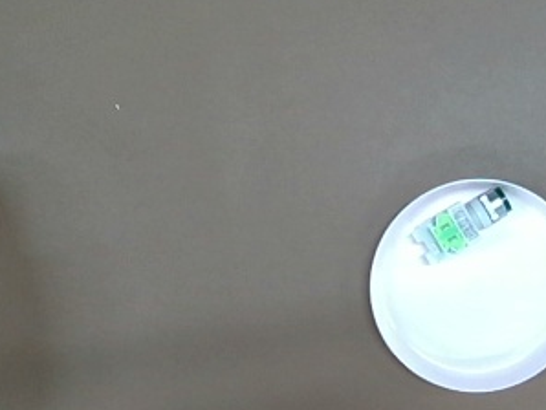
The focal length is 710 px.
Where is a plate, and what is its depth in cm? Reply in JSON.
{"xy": [480, 319], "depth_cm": 62.7}
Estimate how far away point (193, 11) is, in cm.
60.5
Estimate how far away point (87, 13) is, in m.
0.608
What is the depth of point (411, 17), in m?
0.599
